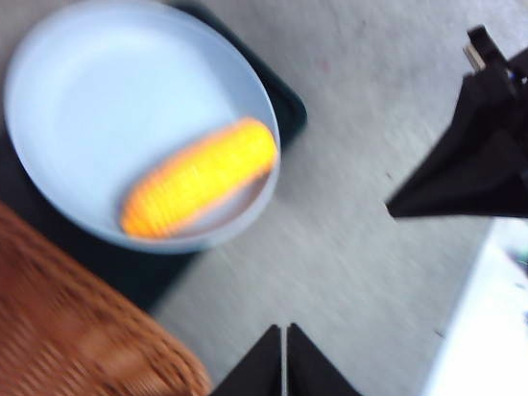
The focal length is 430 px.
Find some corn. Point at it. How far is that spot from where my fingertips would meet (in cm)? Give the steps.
Where the fingertips would meet: at (288, 336), depth: about 12.3 cm
Corn: at (199, 177), depth: about 33.1 cm
Ahead = object depth - fingertip depth = 33.1 - 12.3 = 20.8 cm
Right of the fingertips: about -6.6 cm
Down from the fingertips: about -7.1 cm
Distance = sqrt(ahead^2 + right^2 + down^2) = sqrt(20.8^2 + (-6.6)^2 + (-7.1)^2) = 22.9 cm
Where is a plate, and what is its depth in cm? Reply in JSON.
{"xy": [86, 86], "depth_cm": 35.7}
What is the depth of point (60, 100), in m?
0.34
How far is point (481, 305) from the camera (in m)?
0.46
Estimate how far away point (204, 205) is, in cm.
34.2
